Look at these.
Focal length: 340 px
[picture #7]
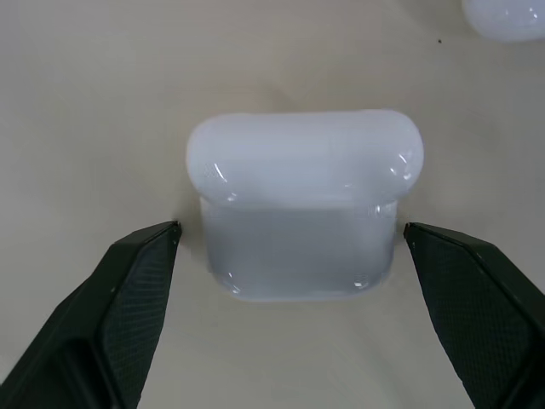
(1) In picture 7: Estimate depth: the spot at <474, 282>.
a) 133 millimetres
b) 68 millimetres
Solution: b
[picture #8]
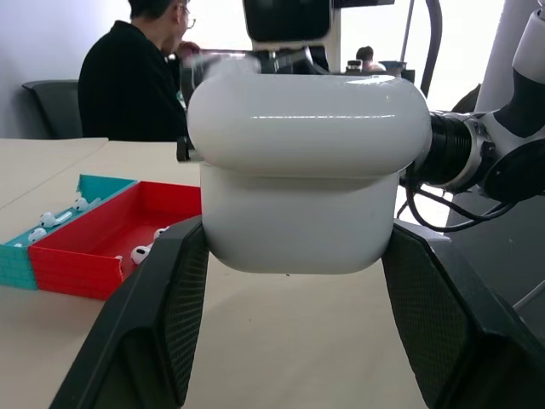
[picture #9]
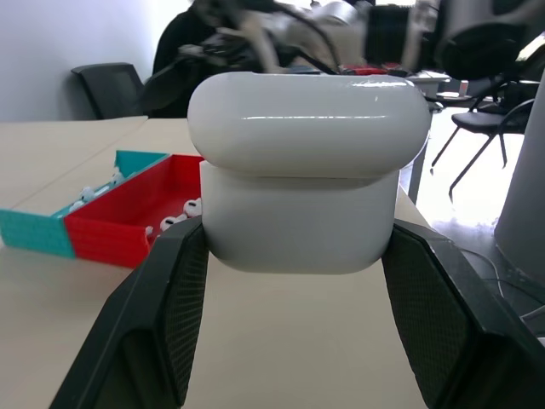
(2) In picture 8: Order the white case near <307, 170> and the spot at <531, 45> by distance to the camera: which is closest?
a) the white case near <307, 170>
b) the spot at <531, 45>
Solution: a
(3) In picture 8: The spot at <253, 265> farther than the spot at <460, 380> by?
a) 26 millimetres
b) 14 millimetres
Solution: a
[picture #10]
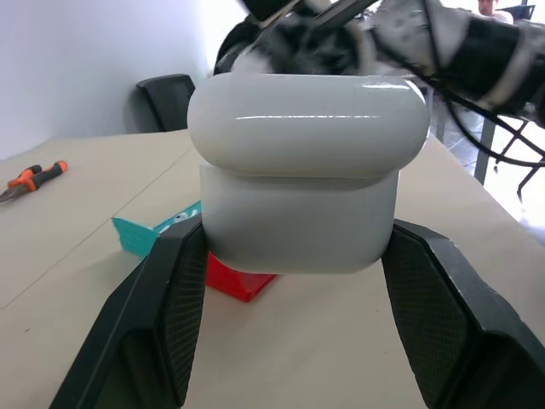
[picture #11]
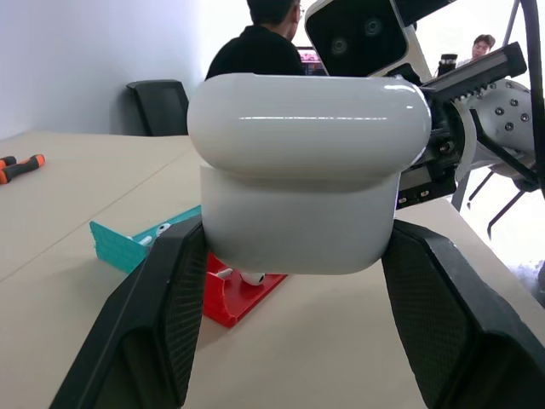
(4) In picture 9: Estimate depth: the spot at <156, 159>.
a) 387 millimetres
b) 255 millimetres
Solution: a
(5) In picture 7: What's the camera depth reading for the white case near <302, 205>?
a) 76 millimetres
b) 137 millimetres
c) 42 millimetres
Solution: a
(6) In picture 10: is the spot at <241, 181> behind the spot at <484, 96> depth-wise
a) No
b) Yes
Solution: a
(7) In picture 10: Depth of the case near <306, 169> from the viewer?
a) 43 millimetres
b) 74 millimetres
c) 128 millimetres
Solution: b
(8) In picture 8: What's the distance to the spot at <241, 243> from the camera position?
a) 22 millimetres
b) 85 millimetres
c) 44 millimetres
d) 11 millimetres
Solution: b
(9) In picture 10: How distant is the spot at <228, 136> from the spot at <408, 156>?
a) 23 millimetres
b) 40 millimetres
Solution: b
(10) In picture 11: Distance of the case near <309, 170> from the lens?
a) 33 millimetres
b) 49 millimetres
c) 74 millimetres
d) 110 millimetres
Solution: c
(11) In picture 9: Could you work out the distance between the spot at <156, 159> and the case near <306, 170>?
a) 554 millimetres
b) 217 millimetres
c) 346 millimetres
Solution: c
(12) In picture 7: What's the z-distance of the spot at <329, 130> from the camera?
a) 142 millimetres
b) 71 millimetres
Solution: b
